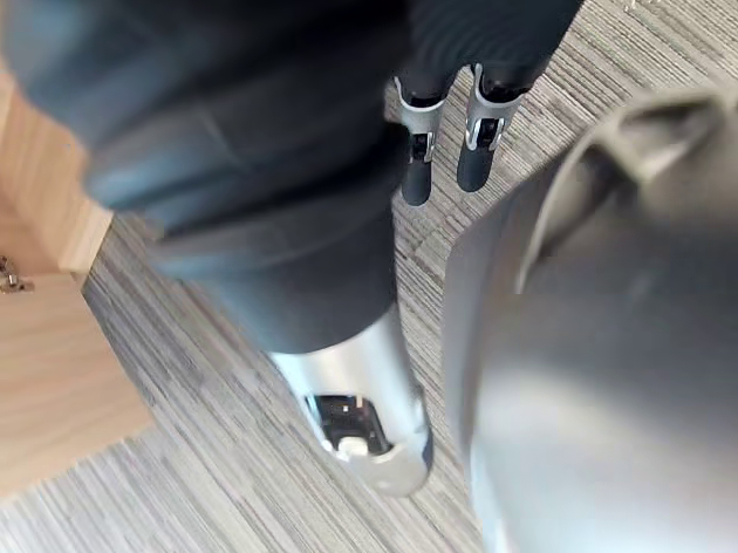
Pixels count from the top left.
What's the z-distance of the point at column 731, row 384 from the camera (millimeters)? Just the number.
74
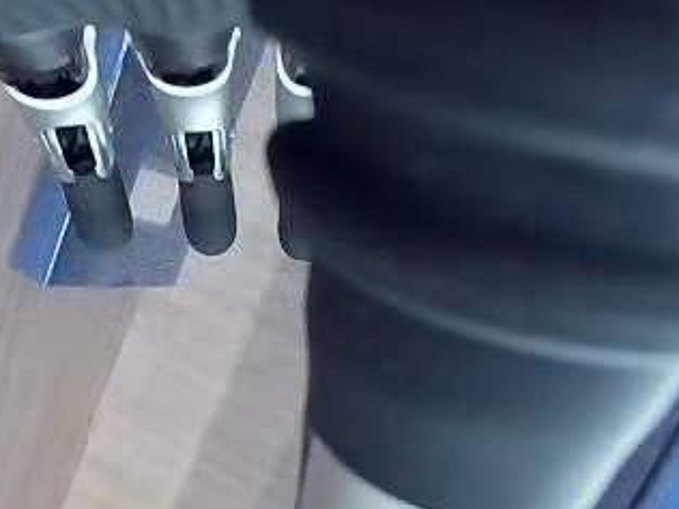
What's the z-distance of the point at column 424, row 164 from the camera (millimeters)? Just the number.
50
